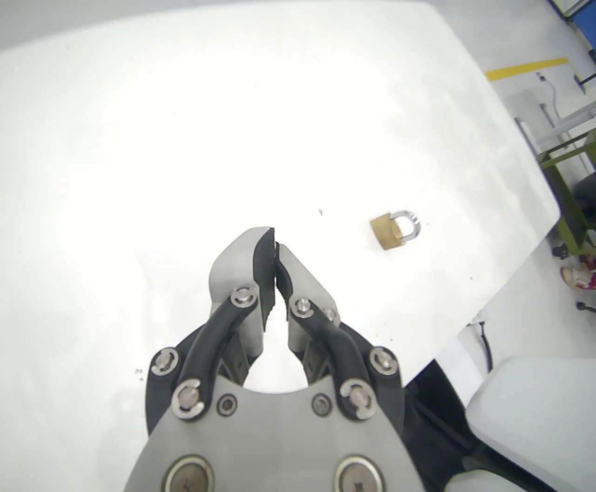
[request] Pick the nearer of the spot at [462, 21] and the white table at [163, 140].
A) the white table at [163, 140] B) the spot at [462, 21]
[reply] A)
